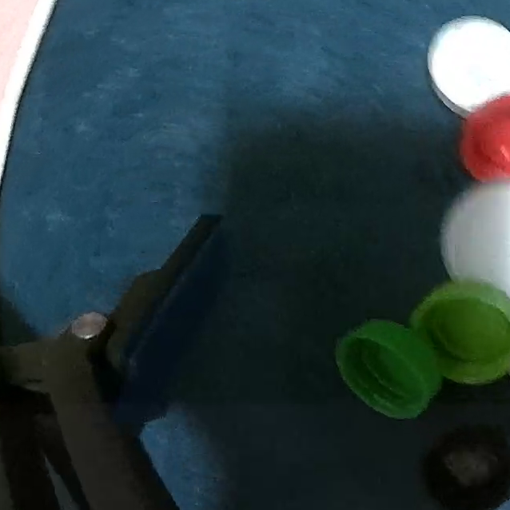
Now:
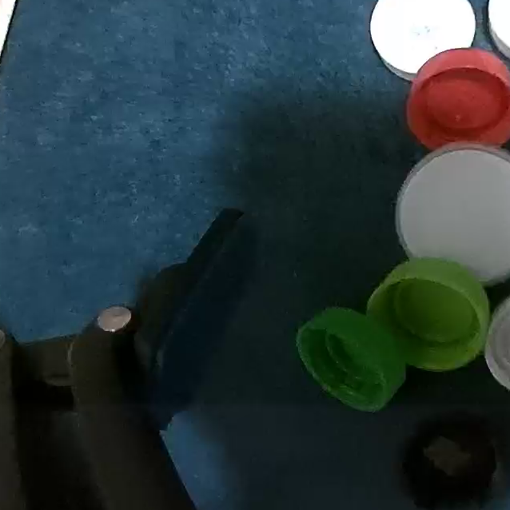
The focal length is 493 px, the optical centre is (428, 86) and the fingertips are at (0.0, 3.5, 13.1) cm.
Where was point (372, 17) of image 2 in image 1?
[430, 51]
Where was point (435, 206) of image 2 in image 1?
[479, 234]
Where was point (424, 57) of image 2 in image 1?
[479, 94]
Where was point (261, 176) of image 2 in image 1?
[311, 190]
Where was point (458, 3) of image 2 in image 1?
out of view
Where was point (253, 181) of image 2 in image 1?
[301, 194]
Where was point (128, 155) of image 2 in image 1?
[173, 156]
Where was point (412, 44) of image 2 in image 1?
[468, 83]
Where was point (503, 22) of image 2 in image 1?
out of view
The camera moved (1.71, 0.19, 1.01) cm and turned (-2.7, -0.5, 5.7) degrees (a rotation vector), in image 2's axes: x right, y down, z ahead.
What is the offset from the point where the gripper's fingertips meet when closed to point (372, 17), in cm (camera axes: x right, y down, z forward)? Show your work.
Match in image 1: (430, 51)
Lens distortion: small
Corrected for the turn = (430, 51) rotated by (2.7, 0.5, -5.7) degrees = (430, 27)
Disparity in x = 430 - 372 = 58 px
Pixels from centre = 430 - 428 = 2 px
Depth = (focal length × move right - pixels from centre × move ahead) / disparity = (493 × 1.71 - 2 × 1.01) / 58 = (843.03 - 2.02) / 58 = 841.01 / 58 = 14.5 cm
Right of the camera = (x - centre x) × depth / focal length = (372 - 428) × 14.5 / 493 = -1.6 cm
Down from the camera = (y - centre y) × depth / focal length = (17 - 86) × 14.5 / 493 = -2.0 cm
From the fingertips = (right, down, depth) - fingertips = (-1.6, -2.0, 14.5) - (0.0, 3.5, 13.1) = (-1.6, -5.5, 1.4) cm
If I closed now, would that point be between the fingertips? no
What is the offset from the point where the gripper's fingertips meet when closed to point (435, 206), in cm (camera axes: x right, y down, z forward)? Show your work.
Match in image 1: (479, 234)
Lens distortion: small
Corrected for the turn = (479, 234) rotated by (2.7, 0.5, -5.7) degrees = (496, 203)
Disparity in x = 496 - 435 = 61 px
Pixels from centre = 496 - 428 = 68 px
Depth = (focal length × move right - pixels from centre × move ahead) / disparity = (493 × 1.71 - 68 × 1.01) / 61 = (843.03 - 68.68) / 61 = 774.35 / 61 = 12.7 cm
Right of the camera = (x - centre x) × depth / focal length = (435 - 428) × 12.7 / 493 = 0.2 cm
Down from the camera = (y - centre y) × depth / focal length = (206 - 86) × 12.7 / 493 = 3.1 cm
From the fingertips = (right, down, depth) - fingertips = (0.2, 3.1, 12.7) - (0.0, 3.5, 13.1) = (0.2, -0.4, -0.4) cm
If I closed now, would that point be between the fingertips? yes
